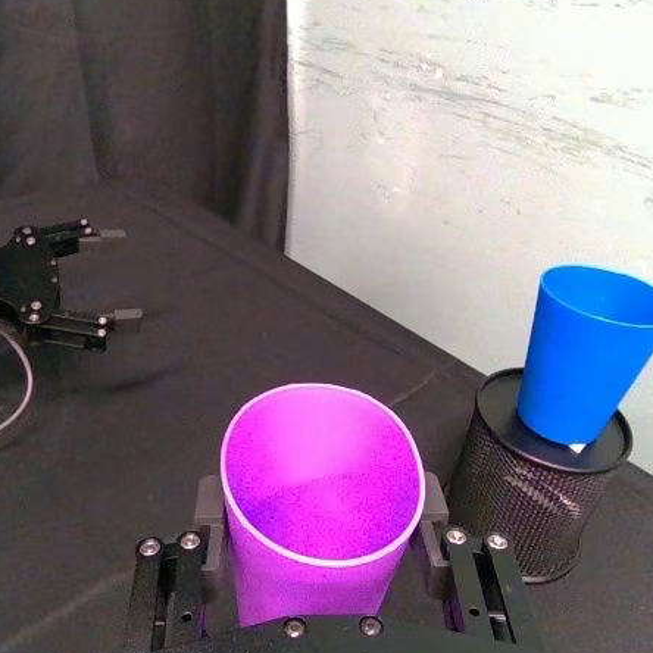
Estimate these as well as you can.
The object referred to as the blue cup at x=602, y=322 is roughly 4 inches long.
From the lens, the blue cup at x=602, y=322 is about 10 inches away.
